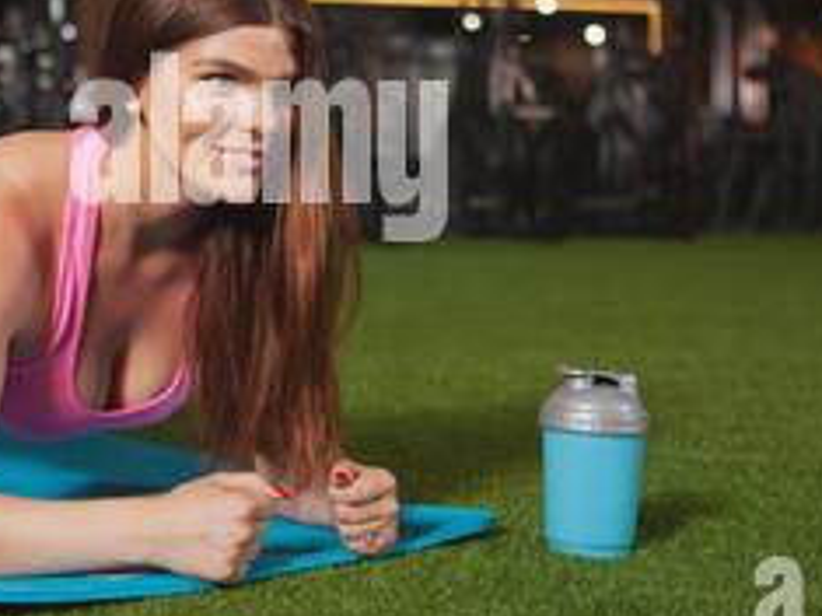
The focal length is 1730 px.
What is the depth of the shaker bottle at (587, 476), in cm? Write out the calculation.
Edge pixels: (593, 369), (593, 559)
Real size ≈ 19.6 cm
Apparent size = 559 - 369 = 190 px
Depth = focal length * real size / apparent size = 1730 * 19.6 / 190 = 178.5 cm
